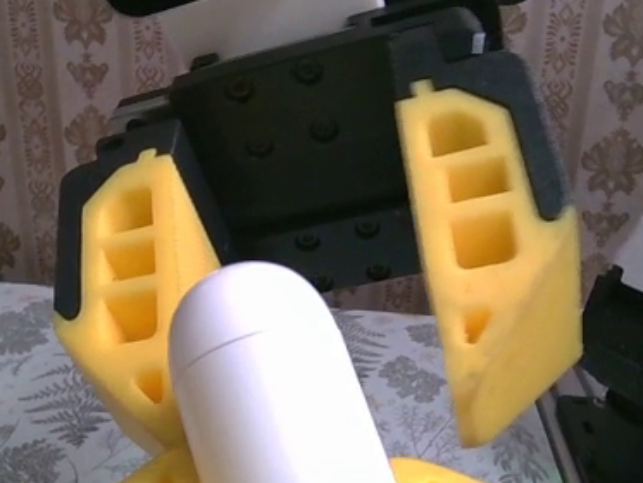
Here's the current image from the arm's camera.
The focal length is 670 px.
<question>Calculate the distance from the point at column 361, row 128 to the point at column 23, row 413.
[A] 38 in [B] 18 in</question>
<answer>B</answer>
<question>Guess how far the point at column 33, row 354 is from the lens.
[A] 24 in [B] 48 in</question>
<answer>A</answer>
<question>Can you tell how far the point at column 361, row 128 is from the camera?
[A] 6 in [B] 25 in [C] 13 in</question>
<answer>A</answer>
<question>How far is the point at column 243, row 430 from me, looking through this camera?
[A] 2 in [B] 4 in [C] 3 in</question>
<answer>C</answer>
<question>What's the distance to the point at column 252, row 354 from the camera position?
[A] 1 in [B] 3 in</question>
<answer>B</answer>
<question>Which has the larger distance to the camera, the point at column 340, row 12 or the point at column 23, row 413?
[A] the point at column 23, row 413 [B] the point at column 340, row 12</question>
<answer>A</answer>
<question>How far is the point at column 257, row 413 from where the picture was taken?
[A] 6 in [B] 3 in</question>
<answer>B</answer>
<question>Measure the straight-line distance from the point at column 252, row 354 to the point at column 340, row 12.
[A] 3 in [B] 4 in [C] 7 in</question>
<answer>B</answer>
